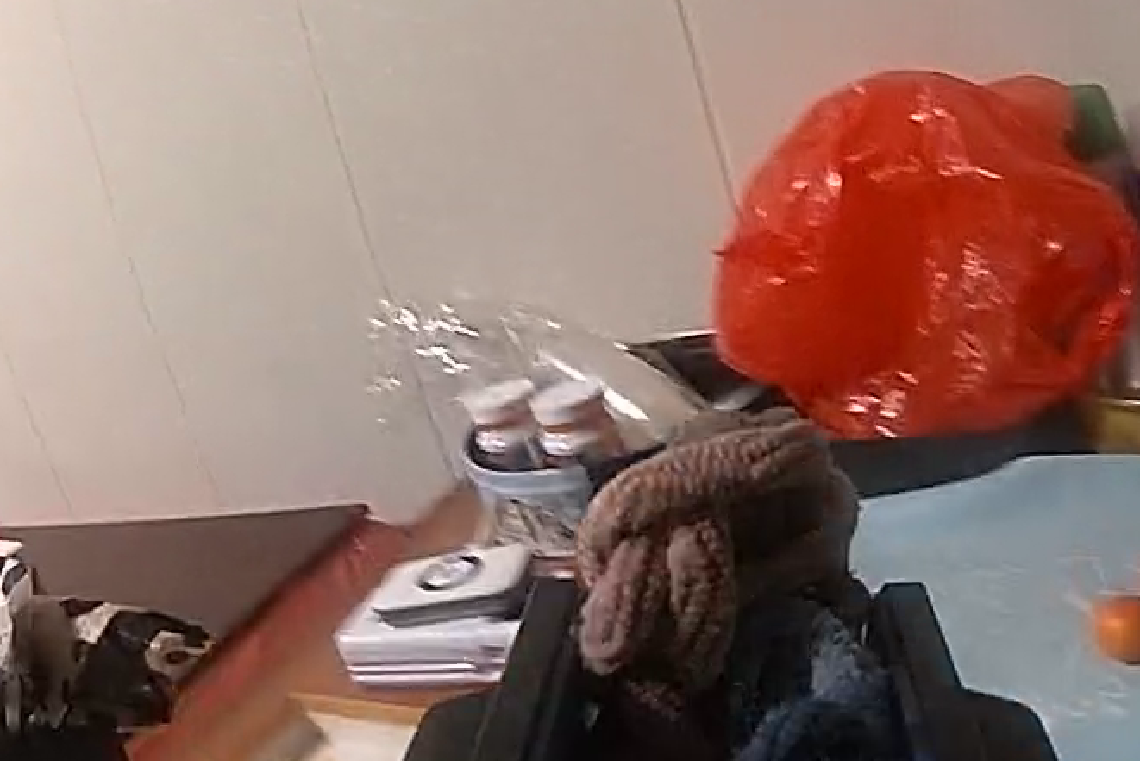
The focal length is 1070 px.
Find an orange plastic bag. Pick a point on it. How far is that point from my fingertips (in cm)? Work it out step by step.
Where the fingertips would meet: pixel (740, 627), depth ≈ 12.9 cm
Orange plastic bag: pixel (927, 268), depth ≈ 64.7 cm
Forward = object depth - fingertip depth = 64.7 - 12.9 = 51.8 cm
Right of the fingertips ≈ 11.9 cm
Down from the fingertips ≈ -7.7 cm
Straight-line distance = √(forward² + right² + down²) = √(51.8² + 11.9² + (-7.7)²) = 53.7 cm
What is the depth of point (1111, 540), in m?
0.567
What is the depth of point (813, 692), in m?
0.101
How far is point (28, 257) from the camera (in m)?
1.247
